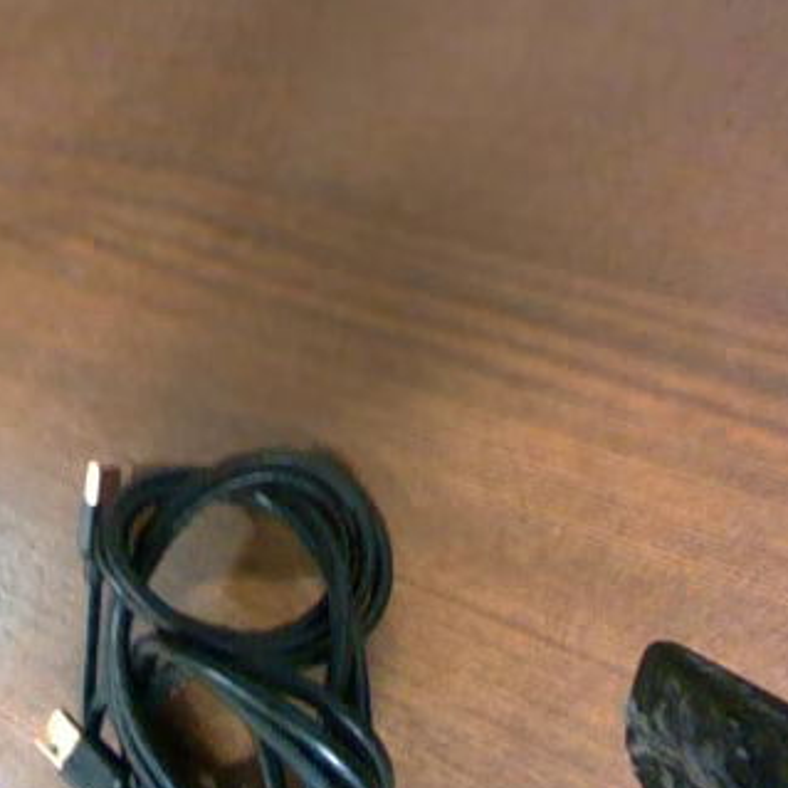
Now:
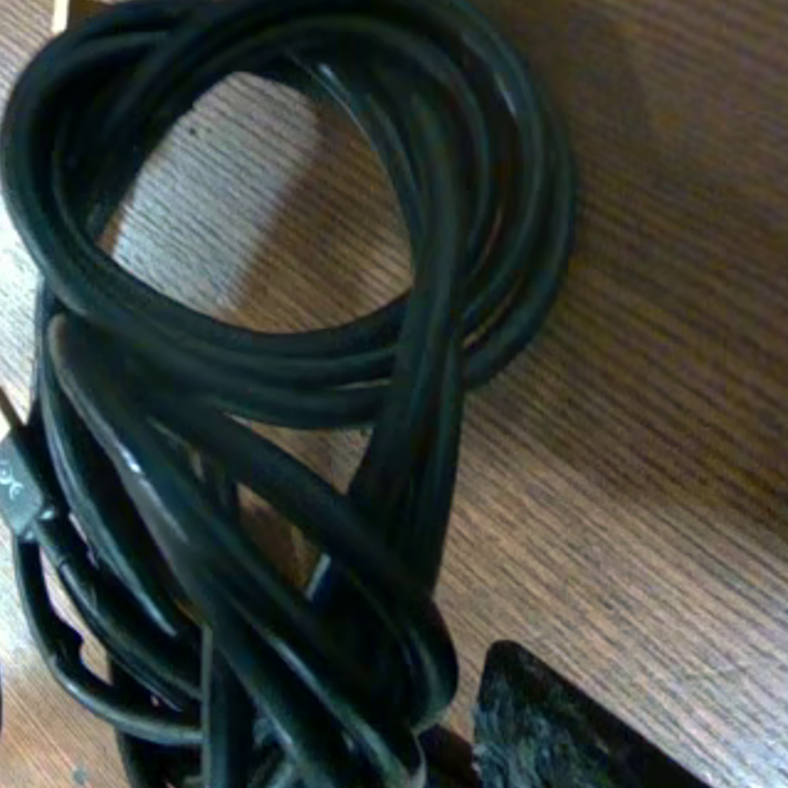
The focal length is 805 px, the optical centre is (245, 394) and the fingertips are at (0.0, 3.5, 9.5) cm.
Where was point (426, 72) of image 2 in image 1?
[311, 496]
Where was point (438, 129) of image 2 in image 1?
[322, 520]
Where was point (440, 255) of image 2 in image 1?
[338, 576]
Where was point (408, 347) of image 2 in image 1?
[336, 621]
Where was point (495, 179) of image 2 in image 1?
[350, 540]
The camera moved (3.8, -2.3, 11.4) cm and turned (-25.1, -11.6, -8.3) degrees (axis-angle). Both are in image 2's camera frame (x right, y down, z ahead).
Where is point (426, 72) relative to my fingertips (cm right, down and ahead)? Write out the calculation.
Same point in image 1: (311, 496)
Lens distortion: too large to triangulate
Depth by eye ≈ 11.8 cm
Right of the camera = (x − centre x) × depth / focal length = (426 − 245) × 11.8 / 805 = 2.7 cm
Down from the camera = (y − centre y) × depth / focal length = (72 − 394) × 11.8 / 805 = -4.7 cm
From the fingertips = (right, down, depth) − fingertips = (2.7, -4.7, 11.8) − (0.0, 3.5, 9.5) = (2.7, -8.2, 2.3) cm
Between the fingers? no
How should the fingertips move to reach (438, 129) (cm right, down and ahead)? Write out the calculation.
Same point in image 1: (322, 520)
Lens distortion: too large to triangulate
Depth by eye ≈ 11.3 cm
Right of the camera = (x − centre x) × depth / focal length = (438 − 245) × 11.3 / 805 = 2.7 cm
Down from the camera = (y − centre y) × depth / focal length = (129 − 394) × 11.3 / 805 = -3.7 cm
From the fingertips = (right, down, depth) − fingertips = (2.7, -3.7, 11.3) − (0.0, 3.5, 9.5) = (2.7, -7.2, 1.8) cm
Between the fingers? no
